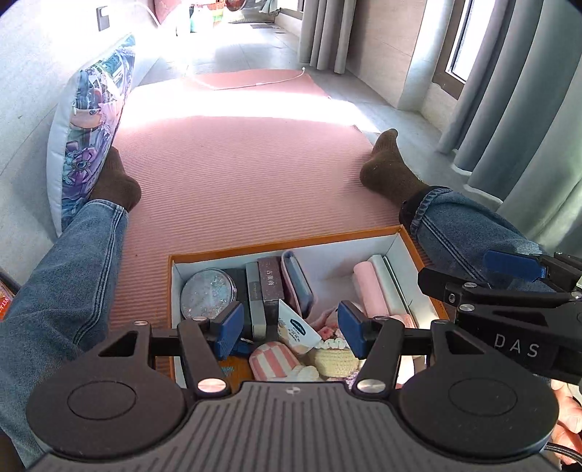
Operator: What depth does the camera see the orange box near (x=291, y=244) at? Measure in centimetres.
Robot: 29.7 cm
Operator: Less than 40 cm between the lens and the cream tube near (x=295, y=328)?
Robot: Yes
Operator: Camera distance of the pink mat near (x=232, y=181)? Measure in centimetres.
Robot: 48.7 cm
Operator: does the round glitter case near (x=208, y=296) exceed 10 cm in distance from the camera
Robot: Yes
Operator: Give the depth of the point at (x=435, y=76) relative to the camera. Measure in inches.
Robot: 27.2 in
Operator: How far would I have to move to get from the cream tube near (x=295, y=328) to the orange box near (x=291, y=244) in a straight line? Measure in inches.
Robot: 3.6 in
